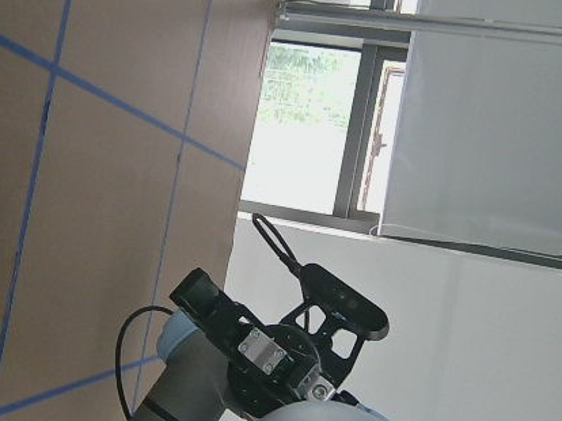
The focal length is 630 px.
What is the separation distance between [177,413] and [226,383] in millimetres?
54

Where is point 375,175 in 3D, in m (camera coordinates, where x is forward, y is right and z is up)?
(2.921, 0.436, 0.160)

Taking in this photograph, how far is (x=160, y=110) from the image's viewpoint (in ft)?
3.28

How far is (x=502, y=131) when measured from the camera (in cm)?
266.6

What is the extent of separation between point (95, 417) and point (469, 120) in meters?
2.17

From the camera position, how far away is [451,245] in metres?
2.69

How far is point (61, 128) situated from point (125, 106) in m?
0.15

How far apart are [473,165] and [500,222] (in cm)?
26.5

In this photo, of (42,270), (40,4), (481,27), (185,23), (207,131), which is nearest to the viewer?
(40,4)

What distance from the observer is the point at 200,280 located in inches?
19.49

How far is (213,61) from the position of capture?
1.17 m

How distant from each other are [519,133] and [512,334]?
2.733ft

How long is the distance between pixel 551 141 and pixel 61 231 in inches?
91.53

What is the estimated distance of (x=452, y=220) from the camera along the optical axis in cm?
268.6

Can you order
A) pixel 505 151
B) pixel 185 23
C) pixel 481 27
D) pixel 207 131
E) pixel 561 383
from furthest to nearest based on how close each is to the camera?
pixel 505 151, pixel 561 383, pixel 481 27, pixel 207 131, pixel 185 23

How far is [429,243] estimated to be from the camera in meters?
2.70

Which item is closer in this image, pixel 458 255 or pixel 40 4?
pixel 40 4

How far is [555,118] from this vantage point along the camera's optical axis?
262.6 centimetres

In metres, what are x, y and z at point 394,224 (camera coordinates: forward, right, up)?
(2.739, 0.492, -0.062)

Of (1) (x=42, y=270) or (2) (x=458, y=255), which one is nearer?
(1) (x=42, y=270)

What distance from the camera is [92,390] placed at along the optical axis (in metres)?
0.94

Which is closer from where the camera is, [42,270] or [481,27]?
[42,270]

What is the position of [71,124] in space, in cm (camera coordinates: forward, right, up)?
(77.1, -25.6, 10.5)
